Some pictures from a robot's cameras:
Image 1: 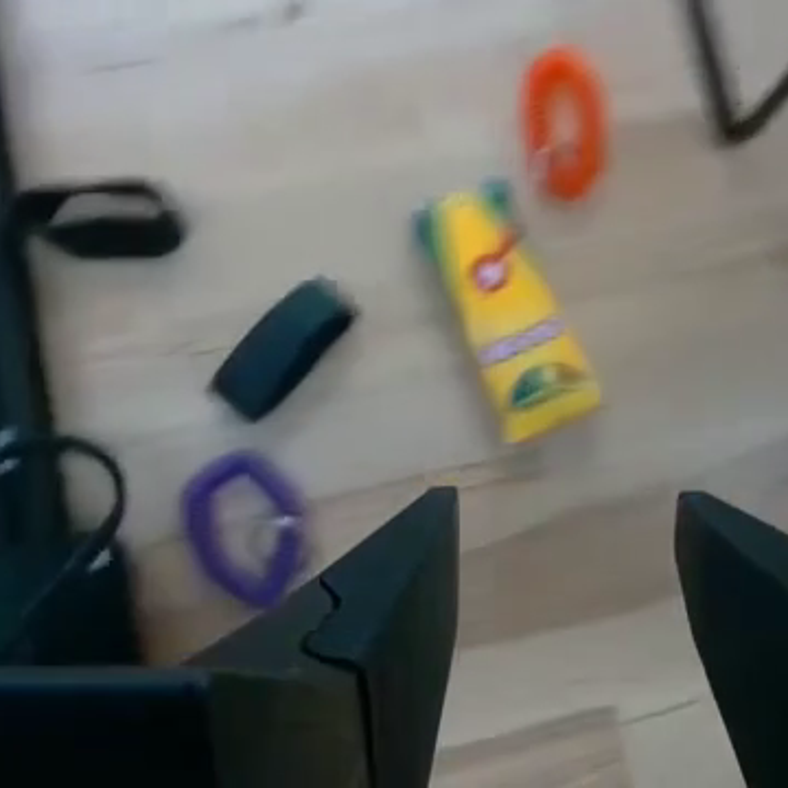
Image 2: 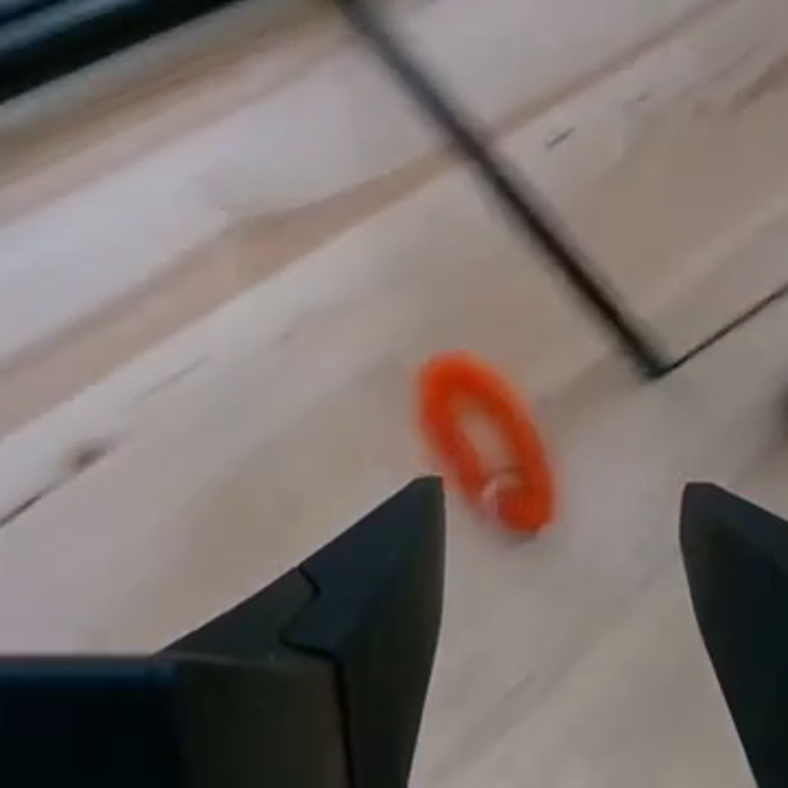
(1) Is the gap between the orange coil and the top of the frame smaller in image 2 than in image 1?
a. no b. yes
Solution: a
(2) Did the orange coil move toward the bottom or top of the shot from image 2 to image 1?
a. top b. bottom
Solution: a
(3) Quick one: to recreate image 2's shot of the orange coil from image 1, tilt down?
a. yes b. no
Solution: b
